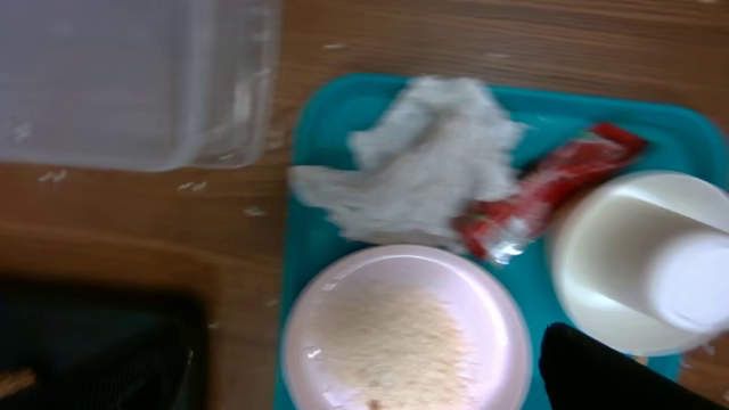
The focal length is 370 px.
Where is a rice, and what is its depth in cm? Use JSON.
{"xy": [391, 337], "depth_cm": 29.4}
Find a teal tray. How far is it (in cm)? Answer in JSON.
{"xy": [345, 108], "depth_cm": 27.7}
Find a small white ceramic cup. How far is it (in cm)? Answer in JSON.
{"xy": [658, 261], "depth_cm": 20.1}
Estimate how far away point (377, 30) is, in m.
0.276
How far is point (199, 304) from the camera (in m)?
0.314
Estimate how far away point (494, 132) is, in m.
0.251
